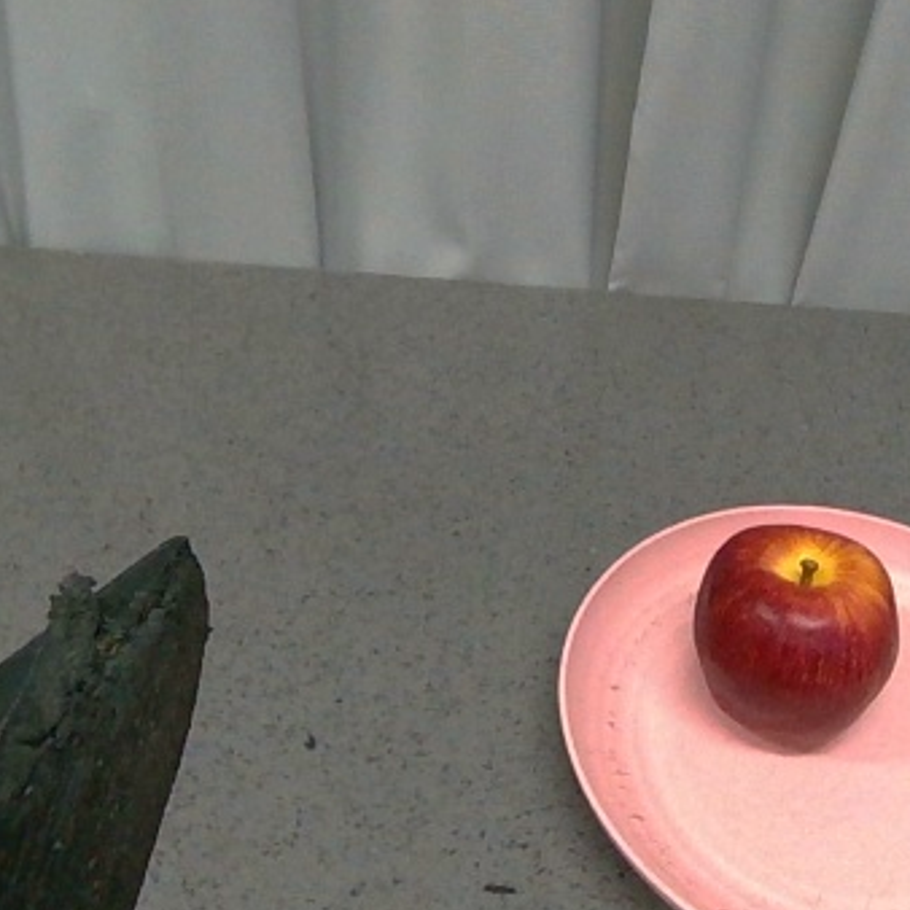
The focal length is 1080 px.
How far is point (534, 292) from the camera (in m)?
0.746
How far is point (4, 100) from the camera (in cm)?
72.5
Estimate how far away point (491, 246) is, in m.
0.742
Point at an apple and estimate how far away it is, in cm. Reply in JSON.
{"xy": [795, 601], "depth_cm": 39.7}
